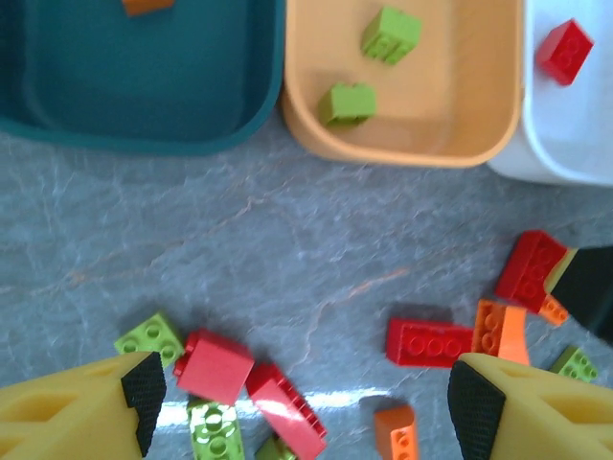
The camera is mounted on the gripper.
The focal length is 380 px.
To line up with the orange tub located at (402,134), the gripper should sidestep right.
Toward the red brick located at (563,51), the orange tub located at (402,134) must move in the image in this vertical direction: up.
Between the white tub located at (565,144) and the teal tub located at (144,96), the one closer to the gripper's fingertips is the teal tub.
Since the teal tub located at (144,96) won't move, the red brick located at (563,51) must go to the left in the image to meet it.
